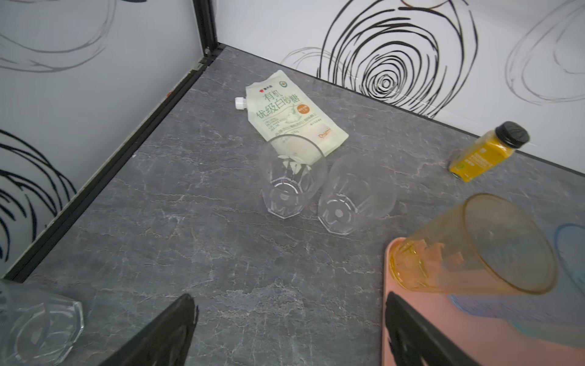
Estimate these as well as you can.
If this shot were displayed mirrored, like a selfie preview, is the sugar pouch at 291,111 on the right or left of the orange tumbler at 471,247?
Right
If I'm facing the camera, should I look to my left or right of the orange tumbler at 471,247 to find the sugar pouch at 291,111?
Right
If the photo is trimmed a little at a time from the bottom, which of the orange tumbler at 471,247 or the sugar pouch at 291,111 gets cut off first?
The orange tumbler
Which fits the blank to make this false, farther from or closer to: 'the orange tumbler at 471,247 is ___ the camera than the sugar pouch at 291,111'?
Farther from
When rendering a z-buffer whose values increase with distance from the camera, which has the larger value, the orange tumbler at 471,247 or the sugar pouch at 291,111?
The sugar pouch
